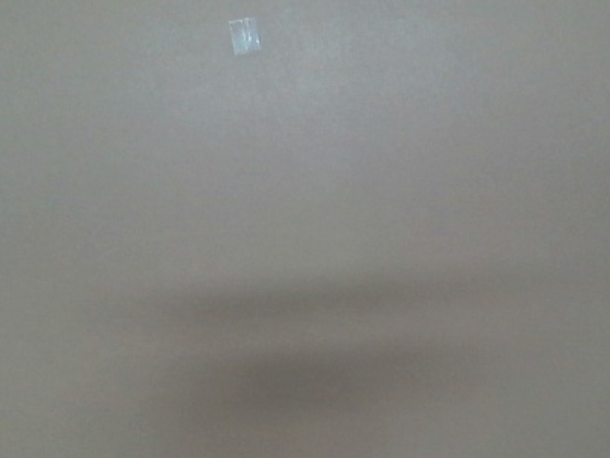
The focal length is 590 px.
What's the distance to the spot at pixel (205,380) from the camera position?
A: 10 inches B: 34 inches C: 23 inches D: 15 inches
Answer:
C
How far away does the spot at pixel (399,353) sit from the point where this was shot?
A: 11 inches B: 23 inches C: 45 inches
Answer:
B
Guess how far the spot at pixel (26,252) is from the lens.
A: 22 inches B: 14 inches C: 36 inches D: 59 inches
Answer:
A
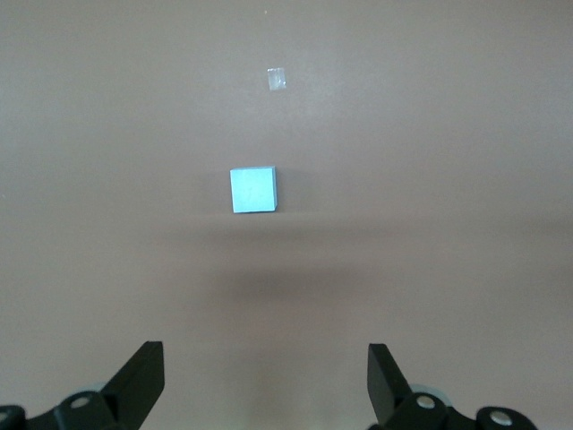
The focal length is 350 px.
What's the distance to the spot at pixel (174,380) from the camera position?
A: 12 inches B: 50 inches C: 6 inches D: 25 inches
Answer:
D
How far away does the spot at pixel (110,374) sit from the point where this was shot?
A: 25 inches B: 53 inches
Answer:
A
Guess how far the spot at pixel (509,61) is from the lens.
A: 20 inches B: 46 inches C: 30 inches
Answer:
A
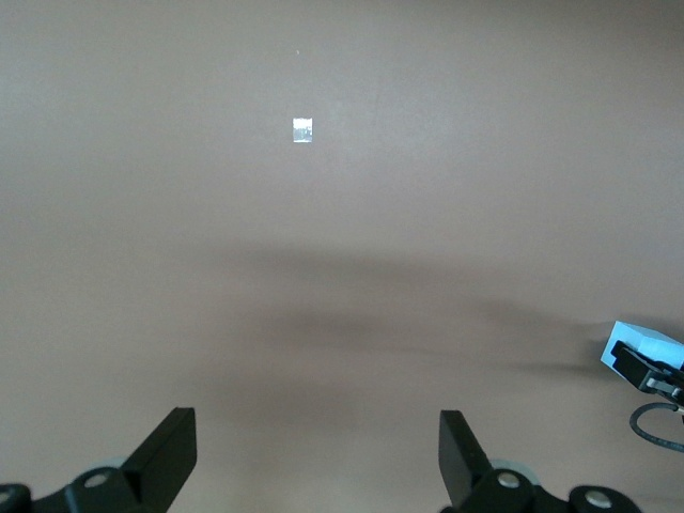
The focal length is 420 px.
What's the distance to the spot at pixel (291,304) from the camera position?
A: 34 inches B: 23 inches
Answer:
B
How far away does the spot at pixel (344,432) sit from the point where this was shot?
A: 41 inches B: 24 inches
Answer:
B
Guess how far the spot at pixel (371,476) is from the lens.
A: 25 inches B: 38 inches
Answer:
A
